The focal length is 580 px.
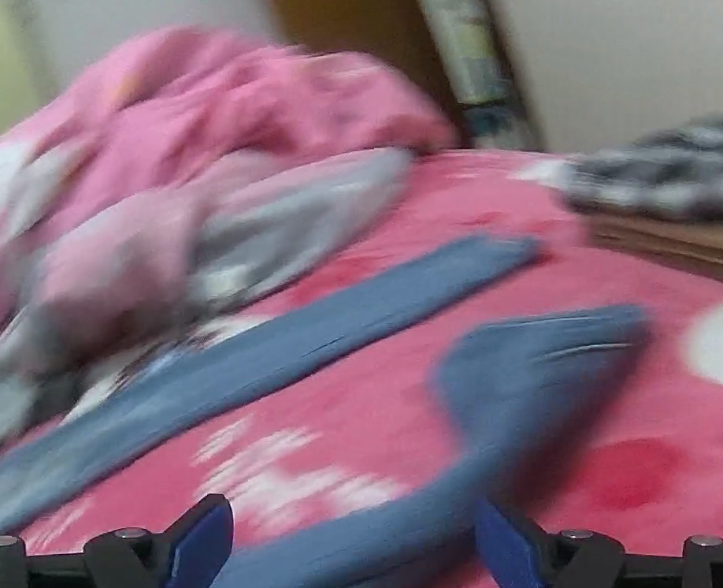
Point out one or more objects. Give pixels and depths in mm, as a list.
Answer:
- bed (717, 455): 204 mm

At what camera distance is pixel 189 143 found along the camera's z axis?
918mm

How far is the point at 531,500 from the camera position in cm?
22.5

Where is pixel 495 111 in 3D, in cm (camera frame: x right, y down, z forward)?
(73.1, -101.4, 308.8)

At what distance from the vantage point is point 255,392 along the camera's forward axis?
1.437 ft

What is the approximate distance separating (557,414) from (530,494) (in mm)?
35

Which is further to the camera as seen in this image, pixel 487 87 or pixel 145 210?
pixel 487 87

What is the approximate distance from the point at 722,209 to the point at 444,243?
328 mm

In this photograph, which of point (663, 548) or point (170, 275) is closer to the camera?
point (663, 548)

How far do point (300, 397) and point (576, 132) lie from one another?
1776 millimetres

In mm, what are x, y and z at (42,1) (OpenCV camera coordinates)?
(-1434, -1387, 2175)

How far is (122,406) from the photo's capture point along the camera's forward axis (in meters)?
0.504

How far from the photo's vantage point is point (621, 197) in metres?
0.397

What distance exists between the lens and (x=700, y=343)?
285mm

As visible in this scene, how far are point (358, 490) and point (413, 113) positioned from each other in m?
0.880

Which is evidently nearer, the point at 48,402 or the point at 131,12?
the point at 48,402

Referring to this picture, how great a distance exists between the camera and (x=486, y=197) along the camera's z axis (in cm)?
71.6

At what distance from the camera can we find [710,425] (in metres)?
0.221
